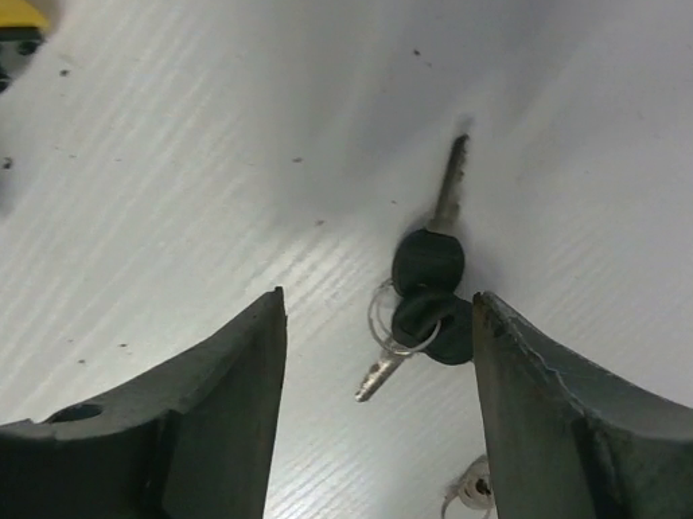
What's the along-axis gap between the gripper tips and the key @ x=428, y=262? 2.6 cm
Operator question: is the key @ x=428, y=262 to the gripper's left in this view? no
